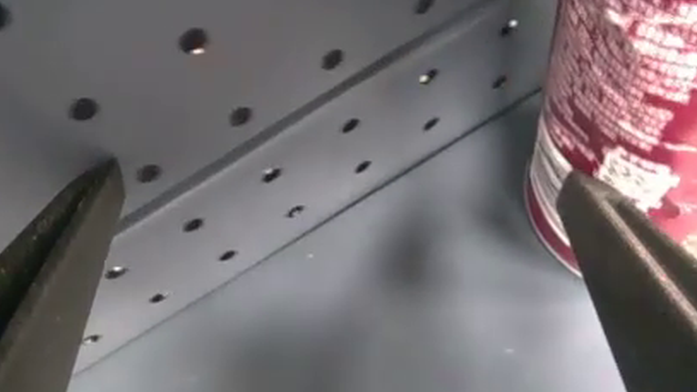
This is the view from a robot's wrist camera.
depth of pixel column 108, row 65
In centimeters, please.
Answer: Pixel column 108, row 65 sits about 9.6 centimeters away.
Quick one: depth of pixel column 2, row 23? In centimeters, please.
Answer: 8.0 centimeters, roughly.
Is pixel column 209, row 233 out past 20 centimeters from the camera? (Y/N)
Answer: N
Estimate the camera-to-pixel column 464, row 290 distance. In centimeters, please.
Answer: That's 16.2 centimeters.
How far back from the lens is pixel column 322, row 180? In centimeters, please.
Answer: It's 16.1 centimeters away.
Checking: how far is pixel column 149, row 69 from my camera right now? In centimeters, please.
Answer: It's about 10.1 centimeters away.
